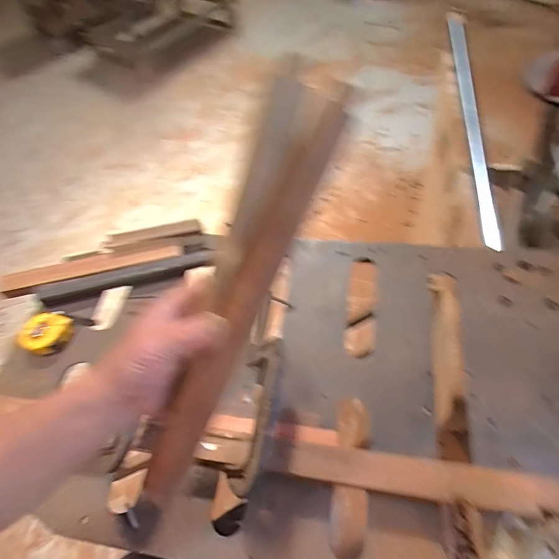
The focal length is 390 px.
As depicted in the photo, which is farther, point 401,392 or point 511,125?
point 511,125

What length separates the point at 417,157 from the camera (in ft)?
6.175

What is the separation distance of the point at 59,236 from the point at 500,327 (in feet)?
6.797

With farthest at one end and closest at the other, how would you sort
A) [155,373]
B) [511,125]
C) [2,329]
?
[2,329] → [511,125] → [155,373]

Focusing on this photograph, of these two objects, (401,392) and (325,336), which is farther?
(325,336)

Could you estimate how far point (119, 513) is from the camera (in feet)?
1.638

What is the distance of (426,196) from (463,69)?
0.618 m

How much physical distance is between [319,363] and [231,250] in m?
0.349

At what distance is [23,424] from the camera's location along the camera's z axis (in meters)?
0.316

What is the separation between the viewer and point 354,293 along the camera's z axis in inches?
25.53

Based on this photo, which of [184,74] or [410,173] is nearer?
[410,173]

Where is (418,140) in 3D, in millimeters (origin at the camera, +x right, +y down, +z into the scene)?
(685, -685, 1895)

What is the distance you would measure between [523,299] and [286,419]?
0.407m

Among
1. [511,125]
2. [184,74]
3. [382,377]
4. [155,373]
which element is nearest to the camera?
[155,373]

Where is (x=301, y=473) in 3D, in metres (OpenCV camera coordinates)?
(0.027, 0.233, 0.464)

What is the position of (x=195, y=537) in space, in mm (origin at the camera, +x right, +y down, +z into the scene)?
(-102, 316, 473)

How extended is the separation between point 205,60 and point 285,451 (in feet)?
8.850

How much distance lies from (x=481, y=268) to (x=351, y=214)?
1.259m

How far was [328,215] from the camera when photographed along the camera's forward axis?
1.846 meters

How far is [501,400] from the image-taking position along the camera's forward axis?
51.4 centimetres

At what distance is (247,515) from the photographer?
1.571ft

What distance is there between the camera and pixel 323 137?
28.1 cm

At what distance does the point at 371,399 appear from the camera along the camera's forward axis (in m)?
0.559
